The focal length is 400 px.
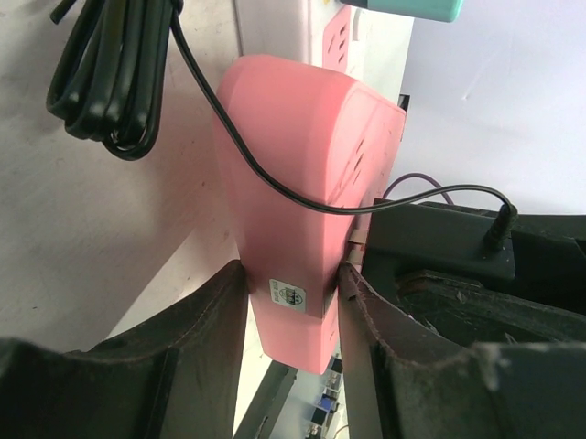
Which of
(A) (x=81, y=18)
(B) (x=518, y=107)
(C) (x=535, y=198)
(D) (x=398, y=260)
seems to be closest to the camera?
(A) (x=81, y=18)

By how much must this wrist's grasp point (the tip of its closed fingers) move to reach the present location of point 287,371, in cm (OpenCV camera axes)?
(-0.6, 14.2, 26.6)

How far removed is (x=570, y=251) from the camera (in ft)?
0.482

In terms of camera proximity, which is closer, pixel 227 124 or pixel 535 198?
pixel 227 124

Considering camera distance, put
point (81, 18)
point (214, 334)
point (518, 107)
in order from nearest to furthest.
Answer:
point (81, 18), point (214, 334), point (518, 107)

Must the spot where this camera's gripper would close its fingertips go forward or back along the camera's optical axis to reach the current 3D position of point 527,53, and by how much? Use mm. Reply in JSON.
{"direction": "forward", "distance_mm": 416}

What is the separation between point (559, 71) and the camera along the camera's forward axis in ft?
1.844

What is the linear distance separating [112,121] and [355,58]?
0.498 feet

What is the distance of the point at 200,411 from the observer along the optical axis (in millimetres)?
82

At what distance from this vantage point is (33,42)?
81mm

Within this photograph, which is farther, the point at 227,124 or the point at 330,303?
the point at 330,303

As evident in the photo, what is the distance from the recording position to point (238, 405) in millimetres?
292

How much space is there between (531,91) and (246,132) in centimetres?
65.6

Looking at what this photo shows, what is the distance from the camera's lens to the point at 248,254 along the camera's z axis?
0.417 ft

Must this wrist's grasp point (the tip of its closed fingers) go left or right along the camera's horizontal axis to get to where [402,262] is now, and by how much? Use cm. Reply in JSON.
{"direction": "right", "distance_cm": 3.7}

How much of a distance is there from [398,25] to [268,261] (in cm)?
41.2

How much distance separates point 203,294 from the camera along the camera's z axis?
0.107 meters

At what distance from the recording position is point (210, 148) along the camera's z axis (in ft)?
0.506

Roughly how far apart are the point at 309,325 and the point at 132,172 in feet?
0.266

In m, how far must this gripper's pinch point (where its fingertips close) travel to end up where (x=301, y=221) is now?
0.049

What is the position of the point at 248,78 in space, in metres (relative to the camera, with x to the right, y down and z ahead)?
(-0.010, -0.031, 0.087)

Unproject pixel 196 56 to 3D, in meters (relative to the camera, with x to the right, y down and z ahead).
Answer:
(-0.031, -0.053, 0.130)

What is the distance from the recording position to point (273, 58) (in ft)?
0.298

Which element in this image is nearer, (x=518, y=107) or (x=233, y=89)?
(x=233, y=89)

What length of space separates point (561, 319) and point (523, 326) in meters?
0.014

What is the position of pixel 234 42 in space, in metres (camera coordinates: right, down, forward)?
(-0.021, -0.066, 0.148)
